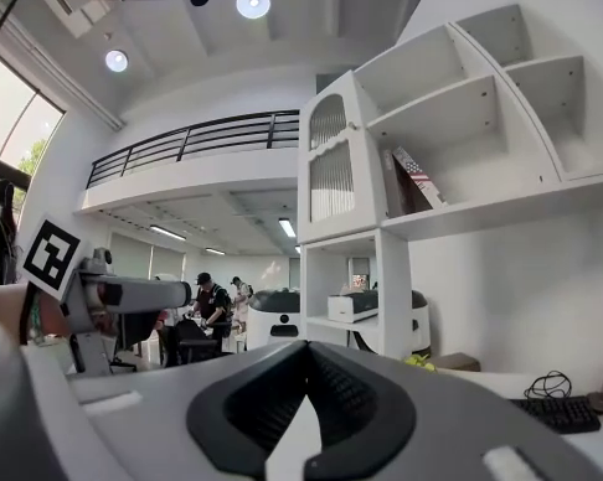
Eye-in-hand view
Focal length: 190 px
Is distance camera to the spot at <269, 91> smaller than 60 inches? no
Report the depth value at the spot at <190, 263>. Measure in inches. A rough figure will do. 224 inches
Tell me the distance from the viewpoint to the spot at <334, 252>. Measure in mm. 689 millimetres
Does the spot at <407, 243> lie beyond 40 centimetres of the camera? yes
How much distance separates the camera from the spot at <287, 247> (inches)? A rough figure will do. 194 inches
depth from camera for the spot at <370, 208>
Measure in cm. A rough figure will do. 45 centimetres
